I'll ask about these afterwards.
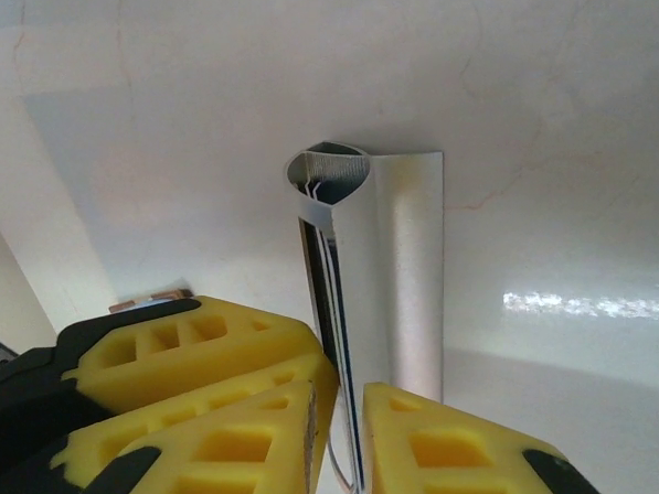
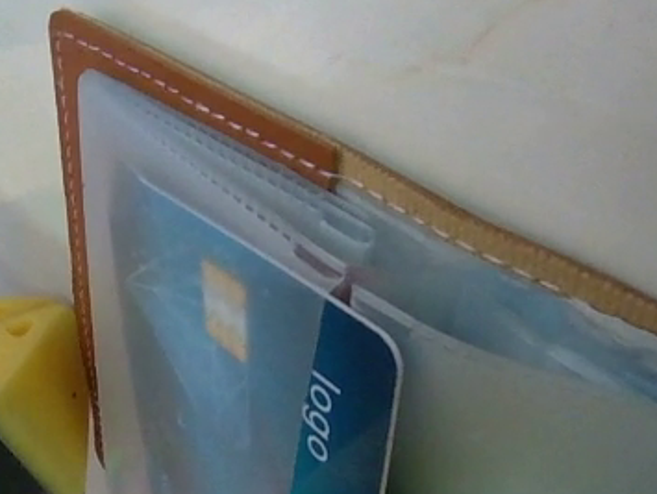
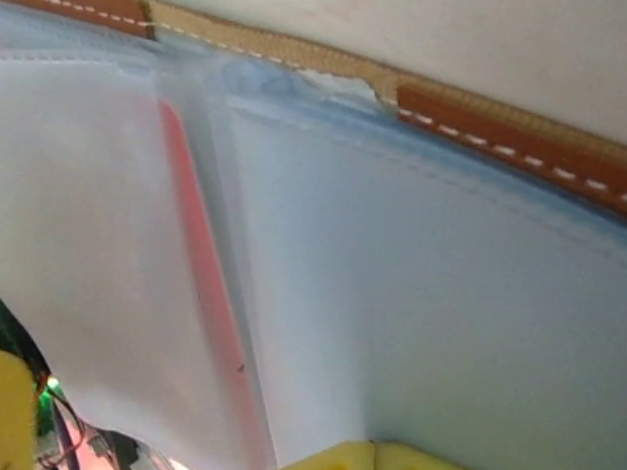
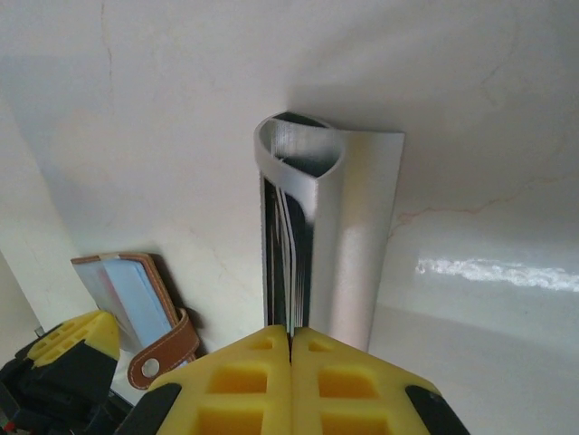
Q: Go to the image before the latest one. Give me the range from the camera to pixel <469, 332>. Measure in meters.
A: 0.066 meters
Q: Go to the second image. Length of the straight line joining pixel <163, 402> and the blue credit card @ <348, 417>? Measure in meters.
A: 0.052 meters
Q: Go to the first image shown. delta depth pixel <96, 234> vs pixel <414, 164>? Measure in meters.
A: 0.220 meters
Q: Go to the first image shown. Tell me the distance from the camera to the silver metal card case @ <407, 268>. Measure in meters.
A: 0.132 meters
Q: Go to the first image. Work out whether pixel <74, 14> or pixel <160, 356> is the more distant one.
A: pixel <74, 14>
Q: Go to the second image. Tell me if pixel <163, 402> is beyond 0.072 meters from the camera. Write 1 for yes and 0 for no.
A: 1
